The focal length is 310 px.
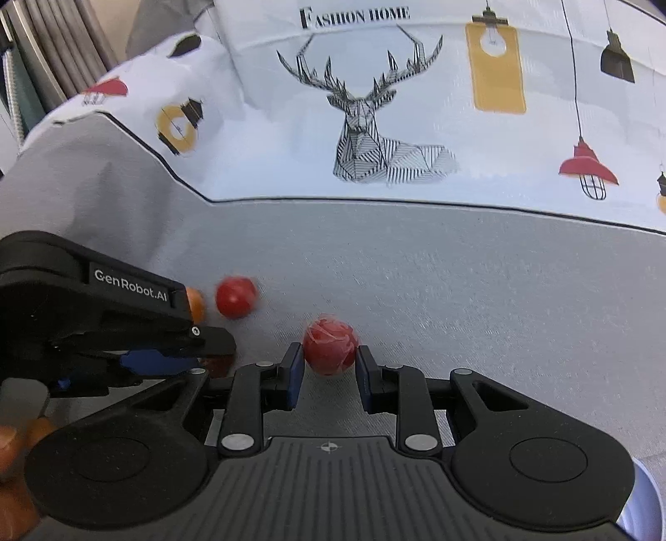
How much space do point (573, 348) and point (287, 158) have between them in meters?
0.325

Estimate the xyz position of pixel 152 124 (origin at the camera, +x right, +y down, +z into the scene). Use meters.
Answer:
(-0.180, -0.155, 0.247)

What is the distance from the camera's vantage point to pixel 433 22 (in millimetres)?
240

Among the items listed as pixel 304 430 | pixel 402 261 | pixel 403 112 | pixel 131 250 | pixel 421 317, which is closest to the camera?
pixel 304 430

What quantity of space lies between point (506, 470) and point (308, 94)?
1.259 feet

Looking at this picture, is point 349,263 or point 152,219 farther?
point 152,219

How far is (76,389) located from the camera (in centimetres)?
12.5

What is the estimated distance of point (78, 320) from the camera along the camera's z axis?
78 millimetres

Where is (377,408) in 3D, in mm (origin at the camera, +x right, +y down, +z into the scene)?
(15, 41, 92)

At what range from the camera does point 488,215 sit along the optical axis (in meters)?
0.234

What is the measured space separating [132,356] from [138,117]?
234mm

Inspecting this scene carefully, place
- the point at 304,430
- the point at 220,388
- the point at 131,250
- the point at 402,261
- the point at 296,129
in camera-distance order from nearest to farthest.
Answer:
the point at 220,388, the point at 304,430, the point at 402,261, the point at 131,250, the point at 296,129

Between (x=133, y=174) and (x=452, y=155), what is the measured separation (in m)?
0.310

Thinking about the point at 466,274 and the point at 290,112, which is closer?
the point at 466,274

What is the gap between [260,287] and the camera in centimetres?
23.8

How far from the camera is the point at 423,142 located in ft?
0.942

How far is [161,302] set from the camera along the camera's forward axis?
0.108 m

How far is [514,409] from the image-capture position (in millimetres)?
66

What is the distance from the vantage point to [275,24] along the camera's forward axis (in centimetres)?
27.7

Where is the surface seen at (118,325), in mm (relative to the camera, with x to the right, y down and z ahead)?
(-77, 17, 92)

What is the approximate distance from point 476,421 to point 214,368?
6.68 inches

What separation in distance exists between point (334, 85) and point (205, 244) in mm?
231

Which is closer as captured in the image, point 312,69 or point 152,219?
point 152,219
